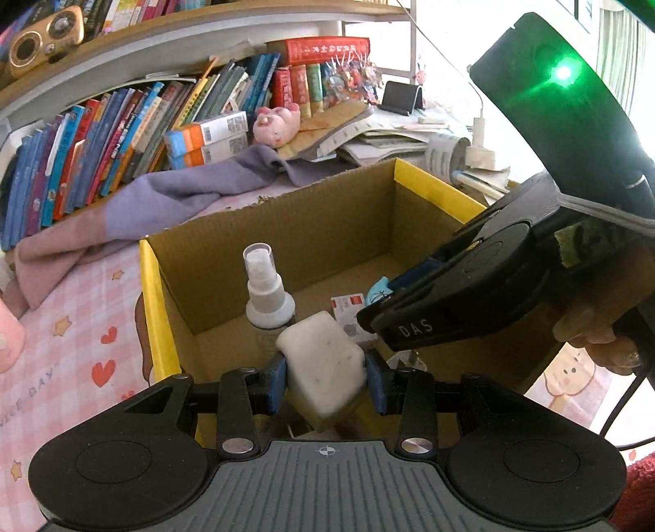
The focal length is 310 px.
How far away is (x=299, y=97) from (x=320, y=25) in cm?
32.1

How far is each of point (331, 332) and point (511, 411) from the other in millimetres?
99

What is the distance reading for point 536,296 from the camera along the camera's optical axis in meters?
0.084

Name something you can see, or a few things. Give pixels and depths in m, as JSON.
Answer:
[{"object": "white sponge block", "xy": [323, 364], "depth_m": 0.141}, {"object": "spray bottle", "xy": [266, 290], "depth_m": 0.182}]

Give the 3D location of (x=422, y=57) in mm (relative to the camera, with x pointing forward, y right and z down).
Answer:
(516, 206, -497)

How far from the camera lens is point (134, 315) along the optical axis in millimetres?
296

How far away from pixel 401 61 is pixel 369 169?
1.731ft

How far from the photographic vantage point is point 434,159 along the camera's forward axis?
40.9 cm

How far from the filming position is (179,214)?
0.421m

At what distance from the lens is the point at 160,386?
0.268 ft

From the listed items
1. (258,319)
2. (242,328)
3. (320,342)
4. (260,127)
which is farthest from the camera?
(260,127)

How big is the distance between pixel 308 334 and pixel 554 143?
133 mm

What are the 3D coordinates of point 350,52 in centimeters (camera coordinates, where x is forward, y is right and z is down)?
(54.7, 4.8, -52.1)

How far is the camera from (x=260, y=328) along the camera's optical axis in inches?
7.71

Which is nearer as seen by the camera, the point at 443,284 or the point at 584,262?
the point at 584,262

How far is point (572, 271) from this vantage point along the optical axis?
8.0 centimetres

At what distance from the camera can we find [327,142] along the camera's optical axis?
468 millimetres

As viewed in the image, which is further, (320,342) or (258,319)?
(258,319)
